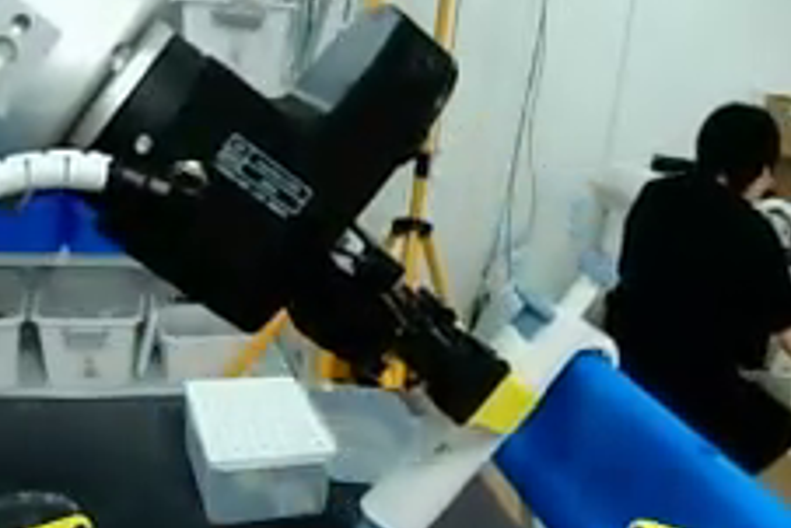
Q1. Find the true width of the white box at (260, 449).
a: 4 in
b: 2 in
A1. a

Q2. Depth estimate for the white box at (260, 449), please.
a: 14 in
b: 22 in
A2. b

